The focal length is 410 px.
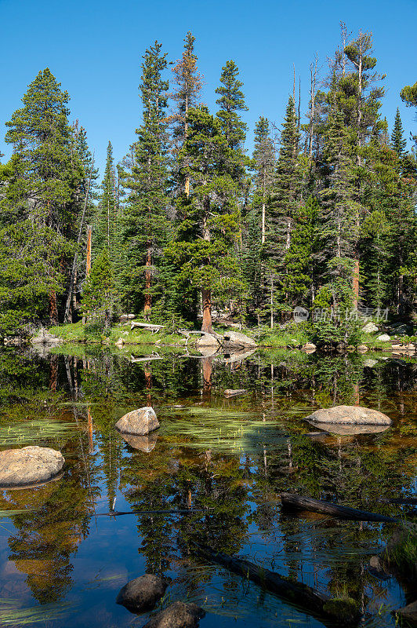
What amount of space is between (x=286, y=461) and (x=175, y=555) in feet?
12.9

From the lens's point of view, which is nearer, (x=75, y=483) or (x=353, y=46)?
(x=75, y=483)

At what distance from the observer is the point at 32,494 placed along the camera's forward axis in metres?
7.20

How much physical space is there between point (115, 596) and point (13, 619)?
3.46 feet

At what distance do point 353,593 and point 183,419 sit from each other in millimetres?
8084

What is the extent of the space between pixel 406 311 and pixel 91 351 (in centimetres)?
2984

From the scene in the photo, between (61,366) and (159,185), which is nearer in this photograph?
(61,366)

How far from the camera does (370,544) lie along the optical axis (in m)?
5.32

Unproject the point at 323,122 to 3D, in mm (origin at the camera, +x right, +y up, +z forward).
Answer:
(12623, 20982, 45031)

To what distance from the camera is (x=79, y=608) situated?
4.44 m

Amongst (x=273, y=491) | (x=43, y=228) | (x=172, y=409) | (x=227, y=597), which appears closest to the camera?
(x=227, y=597)

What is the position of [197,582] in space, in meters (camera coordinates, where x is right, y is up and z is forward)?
(-0.13, -3.09, 4.73)

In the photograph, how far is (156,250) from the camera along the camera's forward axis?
38594mm

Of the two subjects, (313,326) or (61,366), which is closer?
(61,366)

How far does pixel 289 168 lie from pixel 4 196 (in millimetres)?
26145

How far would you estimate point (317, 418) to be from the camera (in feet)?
39.1

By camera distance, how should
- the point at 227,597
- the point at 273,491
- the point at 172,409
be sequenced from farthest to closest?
the point at 172,409, the point at 273,491, the point at 227,597

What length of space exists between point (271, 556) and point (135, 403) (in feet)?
32.9

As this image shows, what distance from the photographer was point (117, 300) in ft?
137

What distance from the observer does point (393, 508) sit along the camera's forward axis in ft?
20.7

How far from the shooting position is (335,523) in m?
5.91

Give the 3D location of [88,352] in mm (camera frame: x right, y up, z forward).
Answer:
(-8855, -2874, 30344)

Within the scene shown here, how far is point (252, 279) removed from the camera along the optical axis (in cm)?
4162
